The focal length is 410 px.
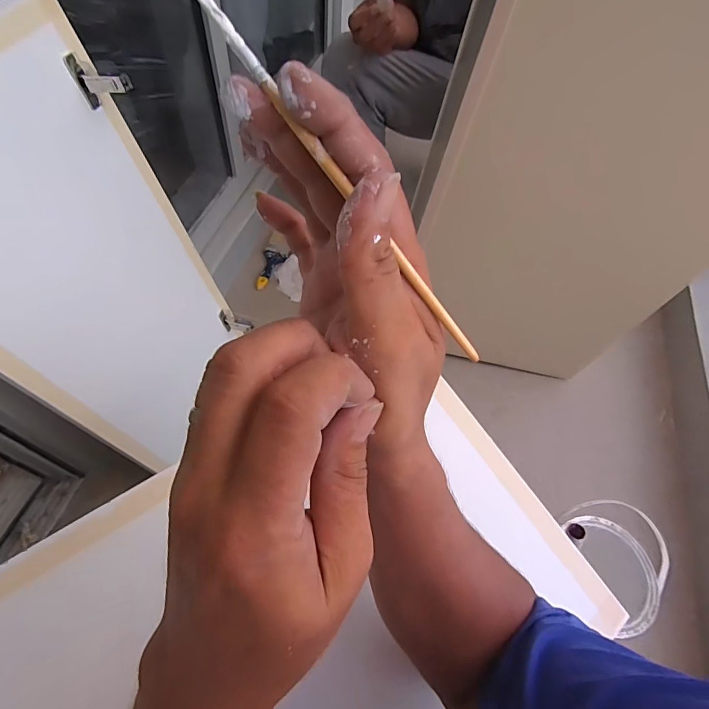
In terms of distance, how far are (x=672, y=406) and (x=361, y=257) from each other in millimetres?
1195

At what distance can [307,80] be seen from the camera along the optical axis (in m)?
0.142

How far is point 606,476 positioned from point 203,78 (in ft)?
3.969

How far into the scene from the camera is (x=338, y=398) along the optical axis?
131 millimetres

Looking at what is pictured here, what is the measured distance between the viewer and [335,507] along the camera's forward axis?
153 mm

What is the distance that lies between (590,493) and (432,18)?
110.0 centimetres

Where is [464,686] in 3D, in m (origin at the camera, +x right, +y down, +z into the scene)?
(0.078, 0.235, 0.293)

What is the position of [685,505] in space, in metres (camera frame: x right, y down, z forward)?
(0.719, 0.329, 0.900)

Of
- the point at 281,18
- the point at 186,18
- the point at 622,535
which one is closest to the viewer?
the point at 622,535

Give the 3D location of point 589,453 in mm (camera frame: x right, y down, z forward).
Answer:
(529, 222, 930)

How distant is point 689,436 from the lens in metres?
0.954

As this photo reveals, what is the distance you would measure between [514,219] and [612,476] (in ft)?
1.965

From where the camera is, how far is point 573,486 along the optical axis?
35.70 inches

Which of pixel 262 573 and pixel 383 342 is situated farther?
pixel 383 342

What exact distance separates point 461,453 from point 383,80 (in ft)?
2.798

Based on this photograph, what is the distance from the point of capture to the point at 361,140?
15.4 centimetres

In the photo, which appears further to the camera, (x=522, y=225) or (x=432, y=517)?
(x=522, y=225)

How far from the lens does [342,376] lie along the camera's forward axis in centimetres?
13.5

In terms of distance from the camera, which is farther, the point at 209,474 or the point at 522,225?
the point at 522,225

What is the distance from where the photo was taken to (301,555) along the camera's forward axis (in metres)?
0.131

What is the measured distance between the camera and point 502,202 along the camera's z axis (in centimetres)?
81.0

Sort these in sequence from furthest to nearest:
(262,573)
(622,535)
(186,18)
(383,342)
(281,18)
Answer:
(281,18), (186,18), (622,535), (383,342), (262,573)

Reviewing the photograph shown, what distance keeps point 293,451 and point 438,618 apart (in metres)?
0.214
